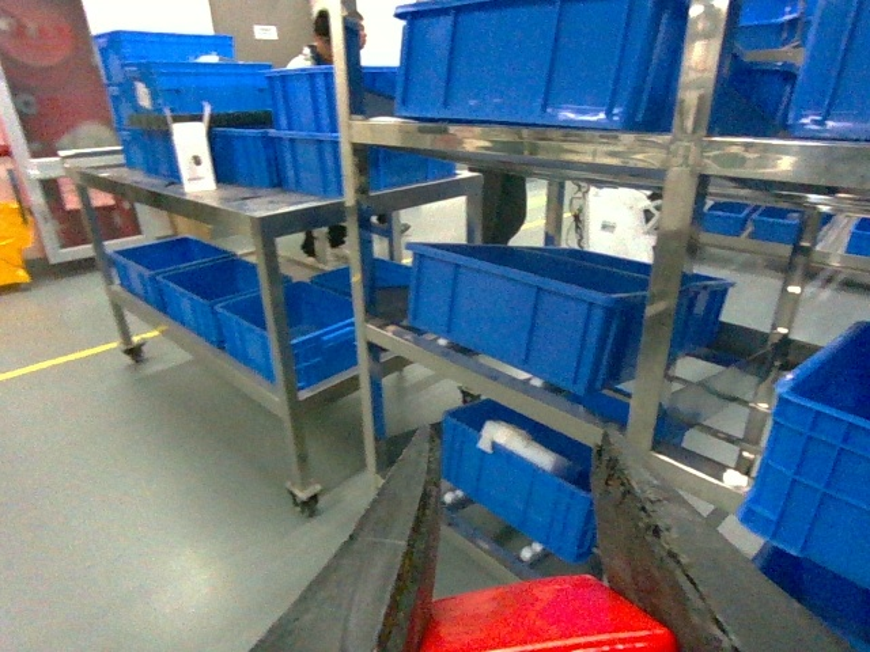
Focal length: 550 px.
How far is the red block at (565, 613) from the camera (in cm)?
7.7
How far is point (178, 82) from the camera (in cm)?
174.1
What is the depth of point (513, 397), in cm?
92.3
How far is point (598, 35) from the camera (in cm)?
70.3
